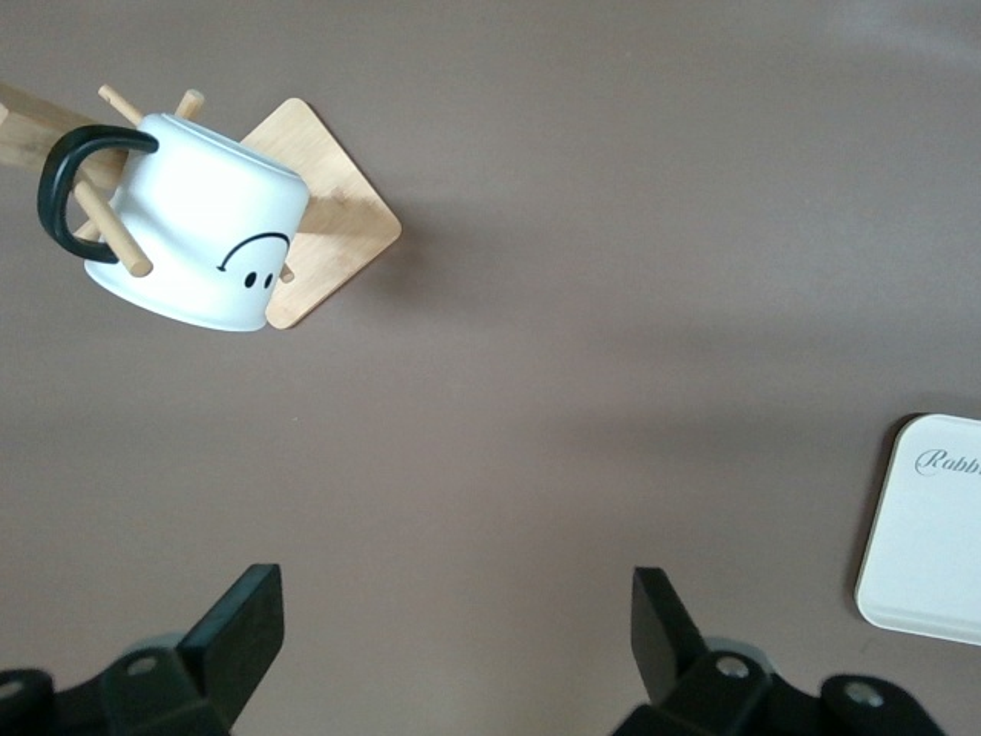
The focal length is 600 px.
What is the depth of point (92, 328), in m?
0.598
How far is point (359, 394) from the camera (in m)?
0.593
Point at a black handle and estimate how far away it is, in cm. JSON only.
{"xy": [86, 138], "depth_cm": 26.3}
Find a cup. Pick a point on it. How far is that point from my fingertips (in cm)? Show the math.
Where the fingertips would meet: pixel (458, 599), depth ≈ 16.4 cm
Cup: pixel (212, 210), depth ≈ 29.1 cm
Ahead = object depth − fingertip depth = 29.1 − 16.4 = 12.7 cm
Right of the fingertips ≈ -12.9 cm
Down from the fingertips ≈ -14.3 cm
Distance = √(ahead² + right² + down²) = √(12.7² + (-12.9)² + (-14.3)²) = 23.1 cm
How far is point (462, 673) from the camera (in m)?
0.629
